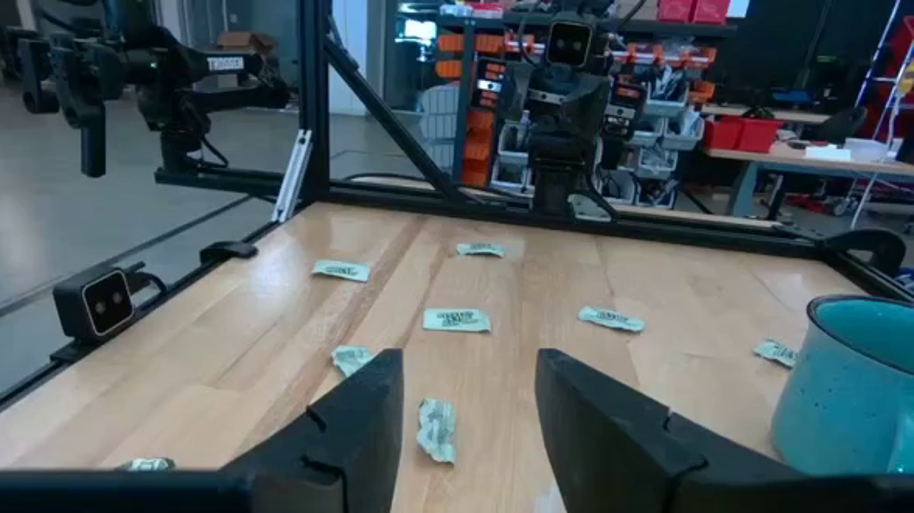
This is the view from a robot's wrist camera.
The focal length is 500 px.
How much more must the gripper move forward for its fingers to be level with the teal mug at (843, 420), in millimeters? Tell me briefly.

138 mm from the fingertips.

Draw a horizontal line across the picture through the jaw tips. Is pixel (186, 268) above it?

Yes.

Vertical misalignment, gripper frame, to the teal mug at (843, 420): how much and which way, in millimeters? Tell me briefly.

Go 114 mm down.

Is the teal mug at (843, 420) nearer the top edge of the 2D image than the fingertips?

No.

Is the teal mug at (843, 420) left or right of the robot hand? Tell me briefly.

From what I can see, right.

